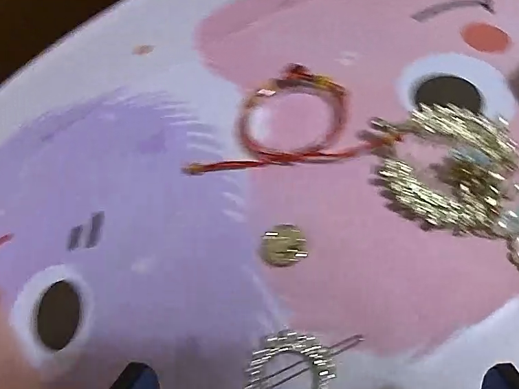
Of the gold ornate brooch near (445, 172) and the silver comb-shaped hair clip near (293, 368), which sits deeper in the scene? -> gold ornate brooch
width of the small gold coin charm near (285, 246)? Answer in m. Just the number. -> 0.022
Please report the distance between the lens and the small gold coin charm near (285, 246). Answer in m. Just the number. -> 0.192
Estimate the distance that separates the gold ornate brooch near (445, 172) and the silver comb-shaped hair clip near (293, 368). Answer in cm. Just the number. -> 11.4
